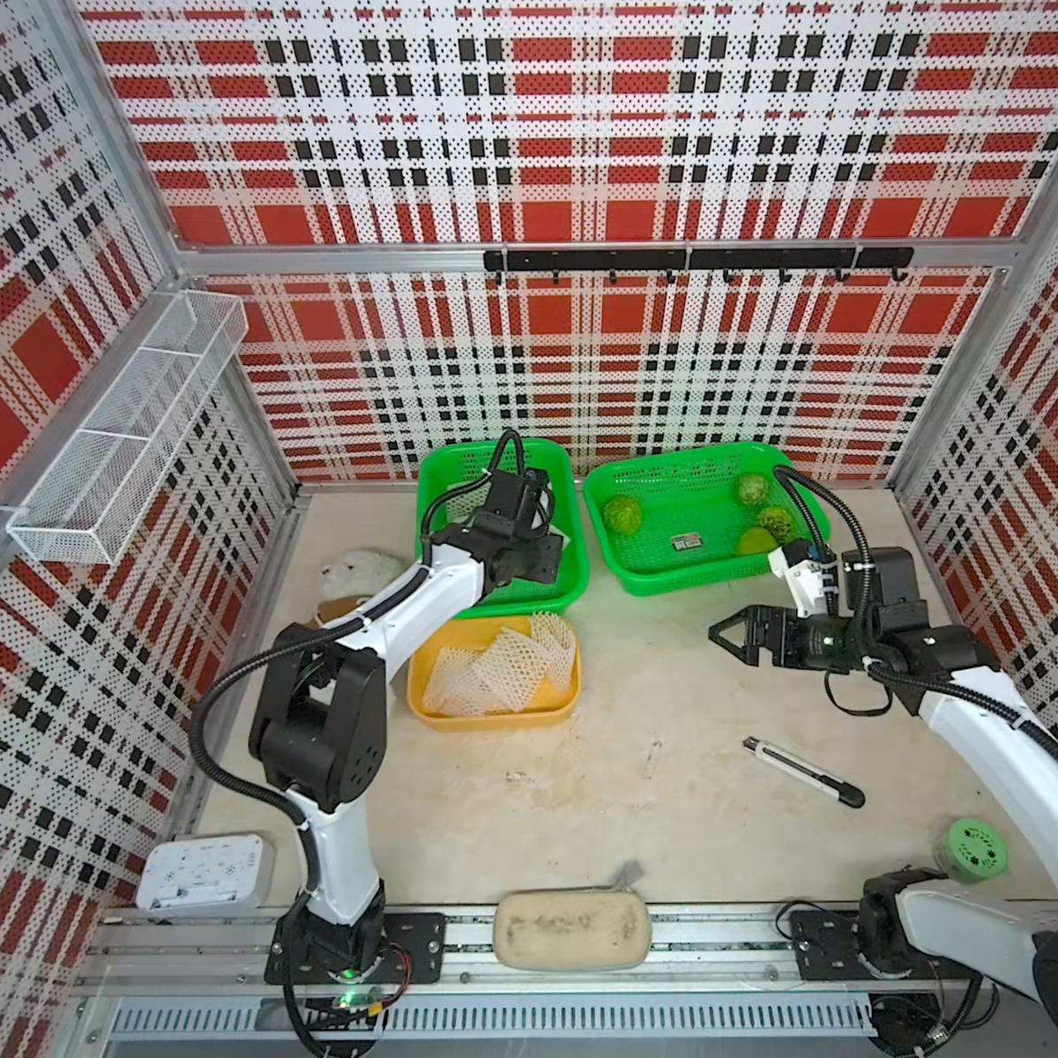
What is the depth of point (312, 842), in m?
0.560
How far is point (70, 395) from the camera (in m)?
0.740
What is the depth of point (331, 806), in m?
0.514
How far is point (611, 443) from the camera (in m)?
1.244
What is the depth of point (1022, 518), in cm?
95.4
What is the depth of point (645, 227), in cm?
90.2
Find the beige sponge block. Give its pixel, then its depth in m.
(547, 928), 0.726 m
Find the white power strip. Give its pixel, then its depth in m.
(230, 873), 0.768 m
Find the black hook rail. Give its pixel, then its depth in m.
(894, 260), 0.900 m
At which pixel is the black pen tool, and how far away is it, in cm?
(823, 779), 86.8 cm
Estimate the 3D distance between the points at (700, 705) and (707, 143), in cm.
75.7
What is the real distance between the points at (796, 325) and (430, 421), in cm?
64.5
